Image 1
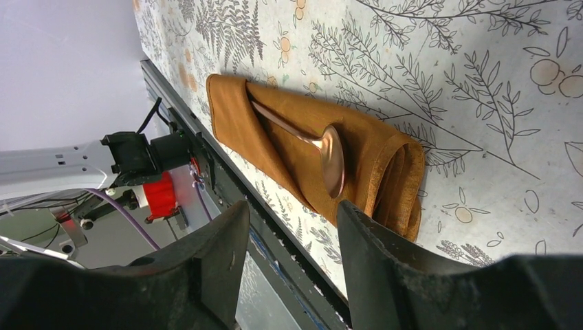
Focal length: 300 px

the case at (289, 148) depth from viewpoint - 10 in
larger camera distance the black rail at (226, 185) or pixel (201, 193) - pixel (201, 193)
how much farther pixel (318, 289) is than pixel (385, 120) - 6 in
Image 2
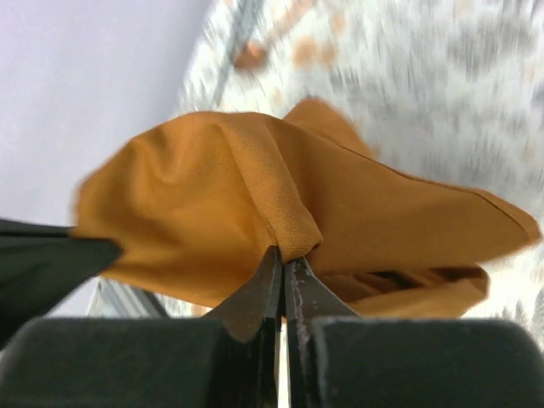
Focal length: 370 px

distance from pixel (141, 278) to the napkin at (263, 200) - 4 in
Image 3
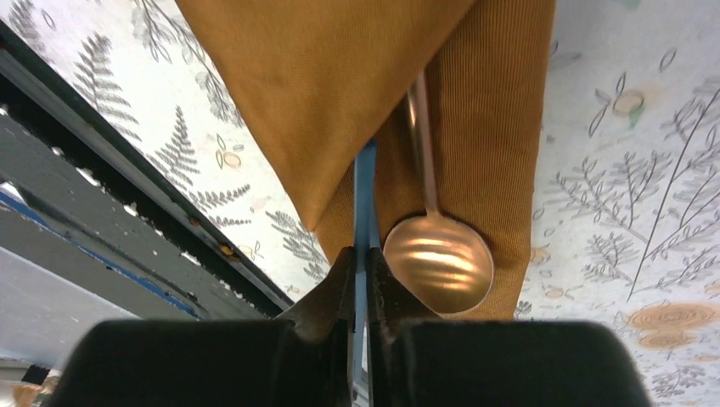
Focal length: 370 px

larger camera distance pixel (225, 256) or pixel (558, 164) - pixel (225, 256)
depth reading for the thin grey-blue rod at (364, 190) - 5 in
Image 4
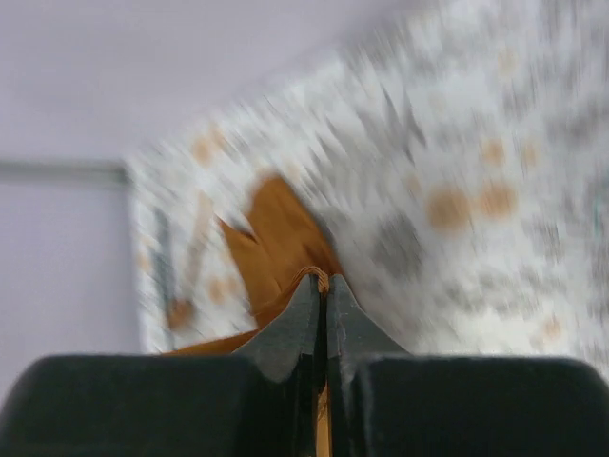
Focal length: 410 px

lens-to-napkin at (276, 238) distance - 19 in
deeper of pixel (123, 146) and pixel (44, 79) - pixel (123, 146)
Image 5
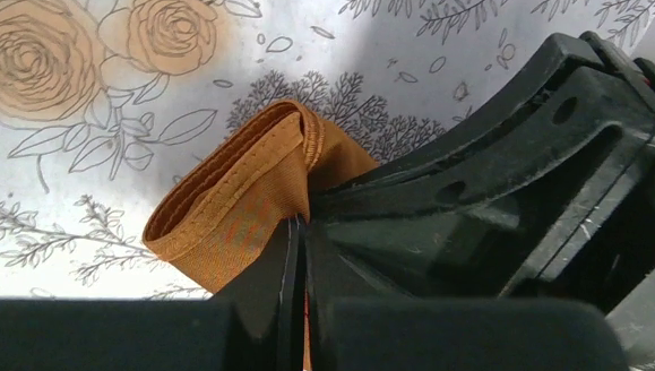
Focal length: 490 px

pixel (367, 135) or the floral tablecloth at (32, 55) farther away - pixel (367, 135)
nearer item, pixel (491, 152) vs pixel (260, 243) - pixel (491, 152)
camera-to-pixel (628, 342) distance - 5 in
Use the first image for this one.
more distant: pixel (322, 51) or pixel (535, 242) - pixel (322, 51)
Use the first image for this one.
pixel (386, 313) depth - 3 in
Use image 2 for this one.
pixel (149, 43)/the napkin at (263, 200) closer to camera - the napkin at (263, 200)
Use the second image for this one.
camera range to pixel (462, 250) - 7 in
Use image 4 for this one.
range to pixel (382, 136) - 15 in
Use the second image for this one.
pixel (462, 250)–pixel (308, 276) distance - 4 in
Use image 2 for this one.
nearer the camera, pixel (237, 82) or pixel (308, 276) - pixel (308, 276)
